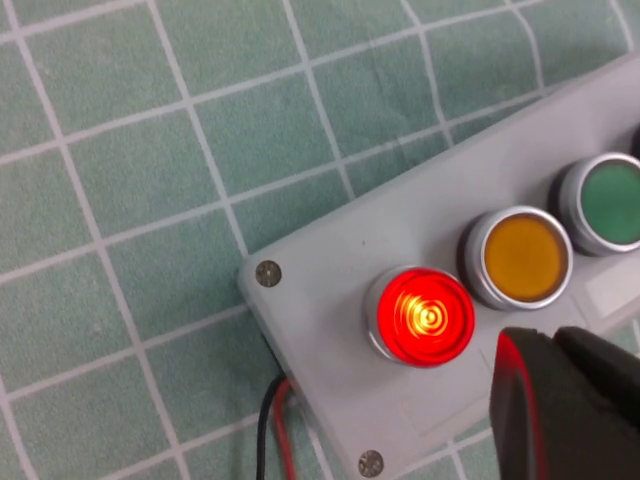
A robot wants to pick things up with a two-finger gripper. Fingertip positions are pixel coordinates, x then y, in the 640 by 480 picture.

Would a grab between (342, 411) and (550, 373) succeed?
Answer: No

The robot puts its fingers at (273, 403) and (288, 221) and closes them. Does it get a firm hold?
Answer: No

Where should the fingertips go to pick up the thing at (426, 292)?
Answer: [[412, 406], [415, 229]]

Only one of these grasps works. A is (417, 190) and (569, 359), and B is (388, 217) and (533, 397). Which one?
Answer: A

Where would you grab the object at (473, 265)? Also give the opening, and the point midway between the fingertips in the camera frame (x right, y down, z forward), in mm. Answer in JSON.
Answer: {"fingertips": [[491, 174], [523, 353]], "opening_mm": 51, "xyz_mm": [54, 4, 170]}

